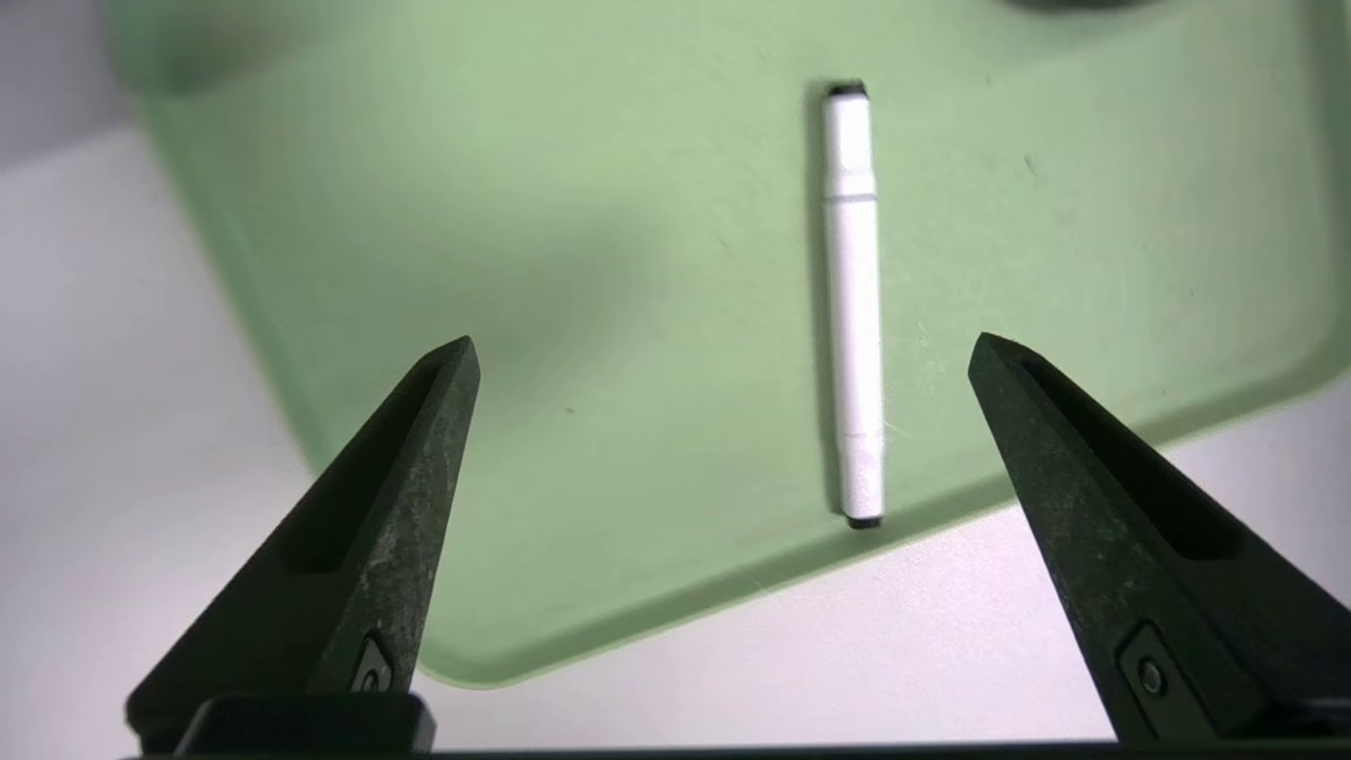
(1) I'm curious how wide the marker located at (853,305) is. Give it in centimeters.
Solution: Approximately 1.7 centimeters
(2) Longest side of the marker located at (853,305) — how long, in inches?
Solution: Approximately 5.9 inches
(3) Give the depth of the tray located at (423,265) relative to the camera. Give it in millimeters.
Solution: Approximately 231 millimeters
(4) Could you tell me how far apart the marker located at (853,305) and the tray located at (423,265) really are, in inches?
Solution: Approximately 5.7 inches
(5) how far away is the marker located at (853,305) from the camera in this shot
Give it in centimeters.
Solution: Approximately 22.7 centimeters
